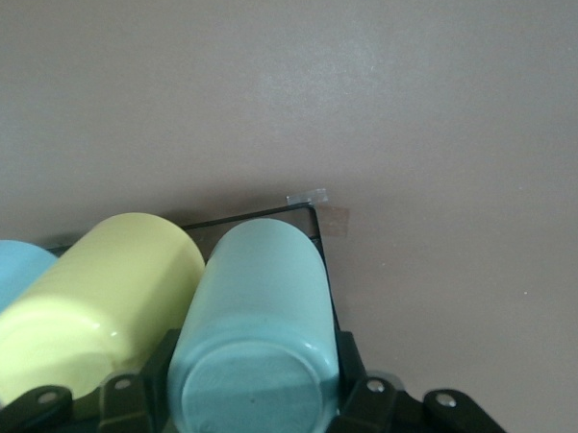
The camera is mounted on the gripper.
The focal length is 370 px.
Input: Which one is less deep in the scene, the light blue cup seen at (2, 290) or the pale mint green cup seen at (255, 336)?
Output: The pale mint green cup
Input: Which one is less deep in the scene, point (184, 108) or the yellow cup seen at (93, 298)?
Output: The yellow cup seen at (93, 298)
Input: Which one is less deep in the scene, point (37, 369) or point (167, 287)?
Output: Point (37, 369)
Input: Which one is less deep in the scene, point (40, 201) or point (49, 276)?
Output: Point (49, 276)
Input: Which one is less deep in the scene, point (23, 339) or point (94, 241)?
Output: Point (23, 339)
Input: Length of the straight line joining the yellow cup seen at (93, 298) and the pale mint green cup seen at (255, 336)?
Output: 2.6 inches
